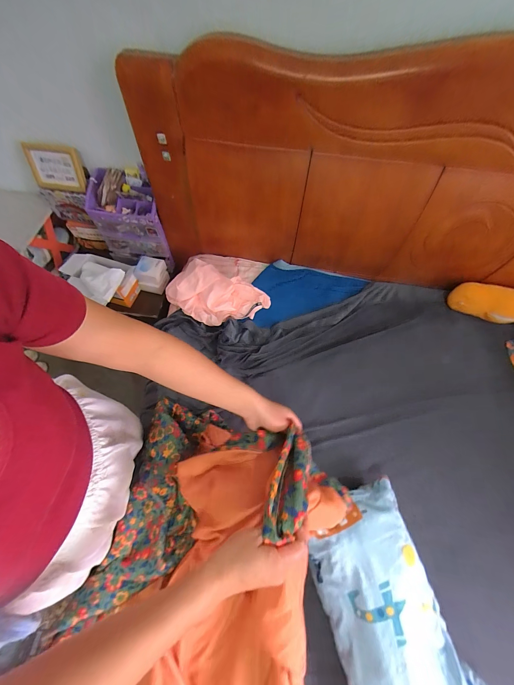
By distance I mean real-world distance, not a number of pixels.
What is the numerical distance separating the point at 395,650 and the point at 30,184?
1684 millimetres

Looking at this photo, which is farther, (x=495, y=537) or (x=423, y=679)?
(x=495, y=537)

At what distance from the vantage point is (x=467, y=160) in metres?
0.612

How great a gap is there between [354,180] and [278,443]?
677 mm

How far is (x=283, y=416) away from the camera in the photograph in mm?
458

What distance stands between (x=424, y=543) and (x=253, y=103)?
1053 millimetres

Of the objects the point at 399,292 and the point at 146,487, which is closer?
the point at 146,487

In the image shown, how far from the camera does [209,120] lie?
1.877ft

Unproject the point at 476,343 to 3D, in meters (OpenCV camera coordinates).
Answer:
(0.736, 0.004, 0.873)

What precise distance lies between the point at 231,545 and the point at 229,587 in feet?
0.127

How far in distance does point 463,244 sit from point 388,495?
2.406ft

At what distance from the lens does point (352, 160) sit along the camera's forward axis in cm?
62.6

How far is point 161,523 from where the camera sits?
575mm

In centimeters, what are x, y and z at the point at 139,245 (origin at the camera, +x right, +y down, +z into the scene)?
(-41.3, -34.1, 91.5)

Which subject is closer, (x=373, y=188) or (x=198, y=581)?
(x=198, y=581)

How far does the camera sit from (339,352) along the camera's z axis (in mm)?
821

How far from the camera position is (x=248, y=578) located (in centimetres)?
29.9

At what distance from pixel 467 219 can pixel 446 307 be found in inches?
12.03

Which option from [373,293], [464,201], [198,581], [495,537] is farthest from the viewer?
[373,293]

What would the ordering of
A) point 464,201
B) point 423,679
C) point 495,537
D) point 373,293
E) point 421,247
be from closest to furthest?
1. point 423,679
2. point 495,537
3. point 464,201
4. point 421,247
5. point 373,293

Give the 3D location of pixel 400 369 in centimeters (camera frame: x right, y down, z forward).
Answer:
(41.9, 8.0, 75.9)

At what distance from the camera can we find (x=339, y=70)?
1.566ft

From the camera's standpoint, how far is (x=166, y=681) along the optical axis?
449 millimetres
